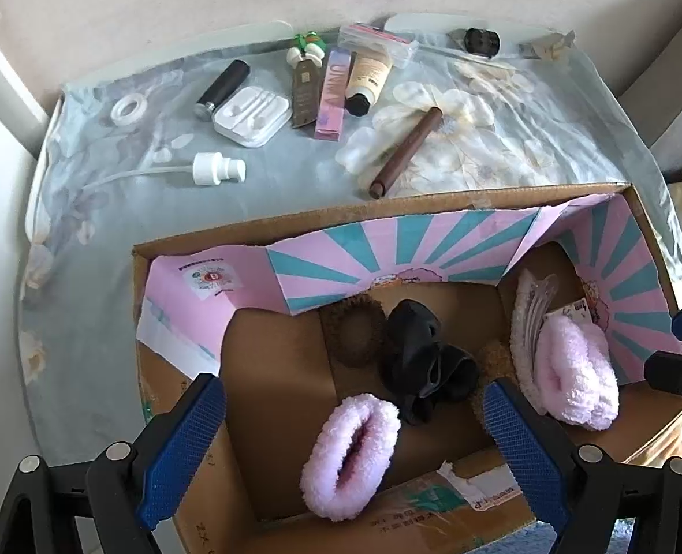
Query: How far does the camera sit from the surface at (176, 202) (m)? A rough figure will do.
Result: About 0.25 metres
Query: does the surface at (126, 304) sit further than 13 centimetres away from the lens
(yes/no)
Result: Yes
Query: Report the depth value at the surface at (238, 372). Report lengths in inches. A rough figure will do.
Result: About 9 inches
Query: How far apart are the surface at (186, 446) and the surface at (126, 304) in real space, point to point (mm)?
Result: About 192 millimetres
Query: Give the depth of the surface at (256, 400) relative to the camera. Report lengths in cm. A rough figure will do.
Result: About 22 centimetres
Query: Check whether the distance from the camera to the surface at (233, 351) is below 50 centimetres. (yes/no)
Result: Yes
